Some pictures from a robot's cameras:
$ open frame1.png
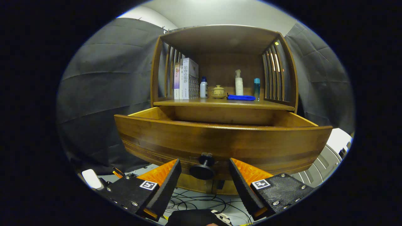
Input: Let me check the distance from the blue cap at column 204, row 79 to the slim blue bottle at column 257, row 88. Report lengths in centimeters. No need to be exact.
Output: 30 cm.
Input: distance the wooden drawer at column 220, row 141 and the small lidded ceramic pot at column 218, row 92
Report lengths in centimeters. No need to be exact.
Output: 42 cm.
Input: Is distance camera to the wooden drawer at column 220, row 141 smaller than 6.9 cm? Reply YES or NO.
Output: NO.
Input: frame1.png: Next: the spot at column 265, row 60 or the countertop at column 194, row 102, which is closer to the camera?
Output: The countertop at column 194, row 102.
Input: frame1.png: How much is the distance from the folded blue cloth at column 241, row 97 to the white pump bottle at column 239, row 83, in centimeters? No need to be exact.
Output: 12 cm.
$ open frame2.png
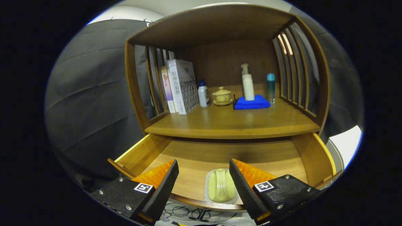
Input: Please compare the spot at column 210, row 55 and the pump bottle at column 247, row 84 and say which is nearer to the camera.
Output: The pump bottle at column 247, row 84.
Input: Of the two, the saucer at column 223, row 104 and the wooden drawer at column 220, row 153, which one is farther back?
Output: The saucer.
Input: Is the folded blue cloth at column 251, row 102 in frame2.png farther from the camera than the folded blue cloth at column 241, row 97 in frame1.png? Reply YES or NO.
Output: NO.
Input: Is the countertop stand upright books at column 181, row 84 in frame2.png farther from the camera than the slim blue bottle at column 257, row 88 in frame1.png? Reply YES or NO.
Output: NO.
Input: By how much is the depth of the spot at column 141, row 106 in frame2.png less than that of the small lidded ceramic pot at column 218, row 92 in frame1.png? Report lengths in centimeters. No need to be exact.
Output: 19 cm.
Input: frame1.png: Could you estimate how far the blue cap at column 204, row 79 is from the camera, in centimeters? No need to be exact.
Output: 52 cm.
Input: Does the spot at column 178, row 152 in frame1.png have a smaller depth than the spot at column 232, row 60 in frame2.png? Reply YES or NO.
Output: YES.
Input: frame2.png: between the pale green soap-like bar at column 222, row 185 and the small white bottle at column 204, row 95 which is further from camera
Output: The small white bottle.
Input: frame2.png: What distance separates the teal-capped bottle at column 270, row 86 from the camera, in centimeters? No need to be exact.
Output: 38 cm.
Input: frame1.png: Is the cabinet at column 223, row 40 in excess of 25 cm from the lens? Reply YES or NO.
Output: YES.
